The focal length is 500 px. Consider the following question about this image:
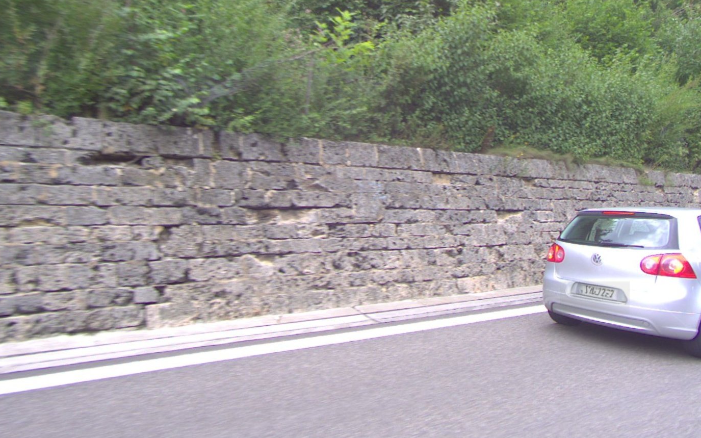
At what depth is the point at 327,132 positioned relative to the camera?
7417 mm

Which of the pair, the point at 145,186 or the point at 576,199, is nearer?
the point at 145,186

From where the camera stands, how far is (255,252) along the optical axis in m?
6.24

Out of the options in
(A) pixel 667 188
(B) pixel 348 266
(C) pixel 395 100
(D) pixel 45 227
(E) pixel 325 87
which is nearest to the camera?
(D) pixel 45 227

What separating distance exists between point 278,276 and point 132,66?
3.06m

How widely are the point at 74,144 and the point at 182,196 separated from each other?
4.11 ft

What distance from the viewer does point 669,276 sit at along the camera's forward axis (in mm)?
4798

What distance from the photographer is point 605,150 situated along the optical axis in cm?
1145

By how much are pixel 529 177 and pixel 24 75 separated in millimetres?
8132

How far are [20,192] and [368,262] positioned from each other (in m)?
4.31

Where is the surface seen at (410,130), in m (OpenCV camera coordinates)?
(1.00, -1.44, 8.49)

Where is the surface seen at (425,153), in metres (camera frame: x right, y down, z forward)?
(1.21, -1.02, 8.19)

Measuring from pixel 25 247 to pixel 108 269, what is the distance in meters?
0.81

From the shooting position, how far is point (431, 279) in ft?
25.2

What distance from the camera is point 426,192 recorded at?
7.99 meters

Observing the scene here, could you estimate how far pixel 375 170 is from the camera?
24.7ft

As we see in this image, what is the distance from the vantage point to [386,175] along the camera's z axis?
24.8ft

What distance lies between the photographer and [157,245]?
563 cm

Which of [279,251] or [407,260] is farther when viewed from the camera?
[407,260]

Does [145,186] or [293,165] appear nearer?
[145,186]

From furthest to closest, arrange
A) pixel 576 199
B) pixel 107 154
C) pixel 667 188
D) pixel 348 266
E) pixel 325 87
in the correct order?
pixel 667 188 → pixel 576 199 → pixel 325 87 → pixel 348 266 → pixel 107 154

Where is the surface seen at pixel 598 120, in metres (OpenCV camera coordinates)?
(5.42, -2.08, 11.16)

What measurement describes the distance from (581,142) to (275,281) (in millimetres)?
7767
